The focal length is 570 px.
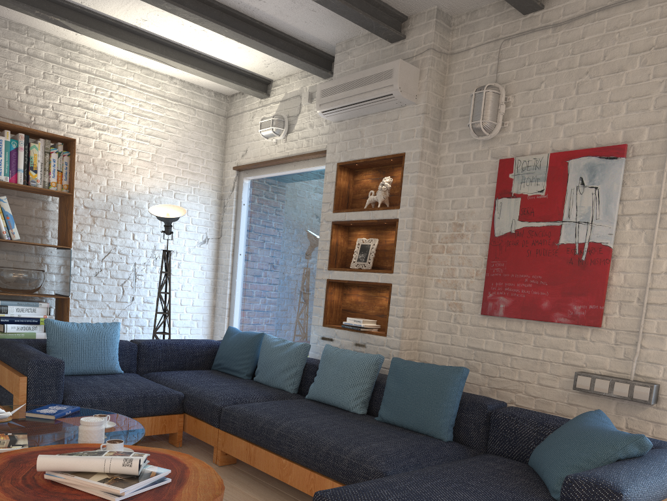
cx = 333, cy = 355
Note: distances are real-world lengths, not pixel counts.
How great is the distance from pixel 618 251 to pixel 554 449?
47.8 inches

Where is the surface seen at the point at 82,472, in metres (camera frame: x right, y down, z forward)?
(-0.85, 0.39, 1.92)

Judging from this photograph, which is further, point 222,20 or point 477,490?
point 222,20

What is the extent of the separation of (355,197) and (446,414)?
2100mm

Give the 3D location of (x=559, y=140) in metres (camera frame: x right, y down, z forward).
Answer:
(1.28, -1.22, 3.22)

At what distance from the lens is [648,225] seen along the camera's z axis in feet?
9.46

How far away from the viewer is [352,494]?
7.23 feet

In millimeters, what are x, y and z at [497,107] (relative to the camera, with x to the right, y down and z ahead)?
(986, -1498, 3419)

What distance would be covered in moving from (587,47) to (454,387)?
1.99 metres

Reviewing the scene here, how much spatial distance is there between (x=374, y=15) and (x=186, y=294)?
316 centimetres

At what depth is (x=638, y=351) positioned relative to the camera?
290 centimetres

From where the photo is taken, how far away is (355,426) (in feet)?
10.5

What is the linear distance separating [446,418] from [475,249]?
1195mm

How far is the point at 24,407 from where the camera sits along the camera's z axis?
9.95 feet

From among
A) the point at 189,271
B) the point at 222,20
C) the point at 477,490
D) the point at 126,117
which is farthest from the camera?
the point at 189,271

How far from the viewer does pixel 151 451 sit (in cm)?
237

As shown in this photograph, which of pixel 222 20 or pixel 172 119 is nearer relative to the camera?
pixel 222 20

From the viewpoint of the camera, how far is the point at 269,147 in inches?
207

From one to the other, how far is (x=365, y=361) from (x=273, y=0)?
8.07 ft

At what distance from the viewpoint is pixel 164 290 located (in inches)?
221

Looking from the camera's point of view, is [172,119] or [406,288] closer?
[406,288]

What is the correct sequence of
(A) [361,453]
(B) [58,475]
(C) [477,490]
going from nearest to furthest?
(B) [58,475], (C) [477,490], (A) [361,453]

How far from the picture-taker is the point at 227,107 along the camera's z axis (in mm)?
5779
